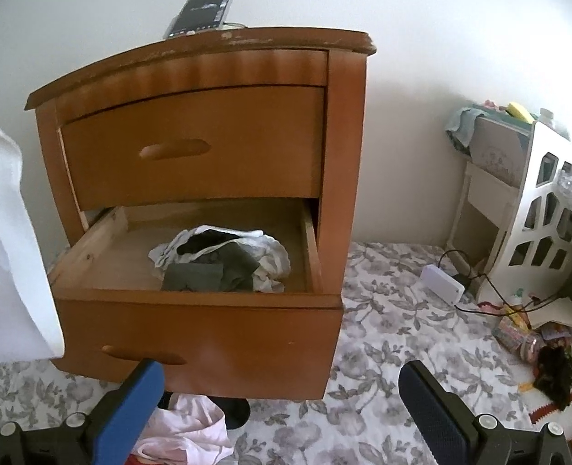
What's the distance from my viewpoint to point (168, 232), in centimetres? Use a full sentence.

The camera is separated from point (168, 232) by 49.1 cm.

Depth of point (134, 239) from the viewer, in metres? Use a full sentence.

Seen from the camera, point (134, 239) lies at a depth of 0.472 m.

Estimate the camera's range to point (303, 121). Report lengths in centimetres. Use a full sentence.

Measured from the camera, point (303, 121) is 32.6 cm away.

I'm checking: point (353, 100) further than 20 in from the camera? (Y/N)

N

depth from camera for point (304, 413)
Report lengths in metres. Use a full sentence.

Measured from the camera, point (304, 413) is 0.361 m away.

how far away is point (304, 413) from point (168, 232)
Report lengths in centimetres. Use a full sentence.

Measured point to point, point (168, 232) and point (304, 413) are 39.2 cm apart.

